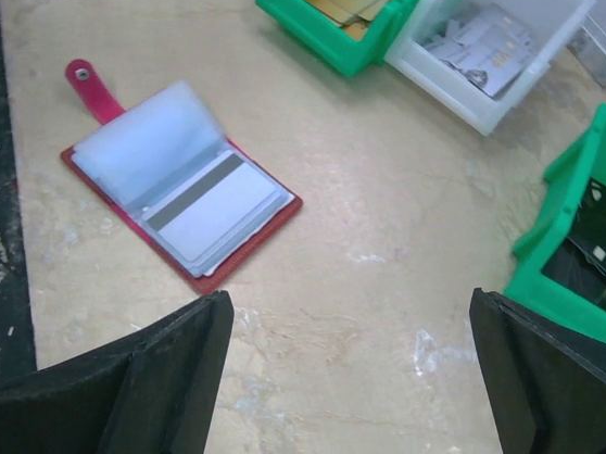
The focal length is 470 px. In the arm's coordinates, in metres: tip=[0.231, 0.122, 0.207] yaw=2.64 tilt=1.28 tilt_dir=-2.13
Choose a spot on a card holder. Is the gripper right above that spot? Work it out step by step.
Card holder: pixel (178, 181)
Where the gripper would land: (296, 364)
Error right in the picture ≈ -0.097 m
Error up in the picture ≈ 0.127 m
Picture right, in the arm's axes = (cos(yaw), sin(yaw)) = (cos(2.64), sin(2.64)) = (-0.877, 0.481)
Picture up, in the arm's axes = (-sin(yaw), cos(yaw)) = (-0.481, -0.877)
Move = error right × picture right + error up × picture up = -0.097 × (-0.877, 0.481) + 0.127 × (-0.481, -0.877) = (0.024, -0.158) m
Goal = tip + move = (0.231, 0.122) + (0.024, -0.158) = (0.255, -0.036) m
Length of the move = √(0.024² + (-0.158)²) = 0.160 m
Lined up (within 0.02 m)? 0.160 ≥ 0.02, so no
